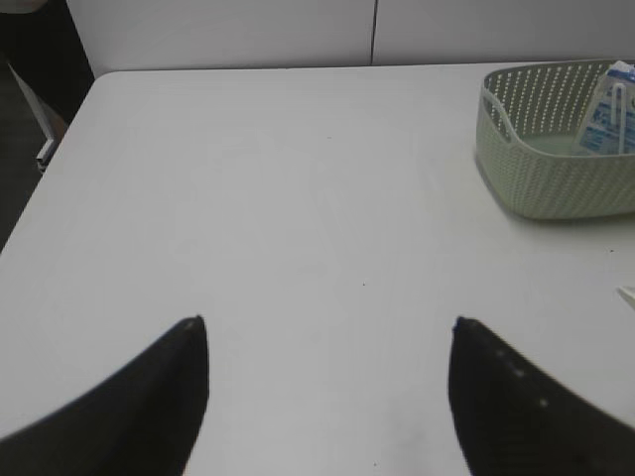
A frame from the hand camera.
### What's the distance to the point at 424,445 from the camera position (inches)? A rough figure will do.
~13in

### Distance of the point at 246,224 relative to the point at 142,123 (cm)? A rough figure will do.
~22cm

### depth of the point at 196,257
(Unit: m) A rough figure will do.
~0.45m

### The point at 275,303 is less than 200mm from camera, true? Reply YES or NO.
NO

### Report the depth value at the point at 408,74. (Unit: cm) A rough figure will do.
~68cm

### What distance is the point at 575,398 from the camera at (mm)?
~83mm

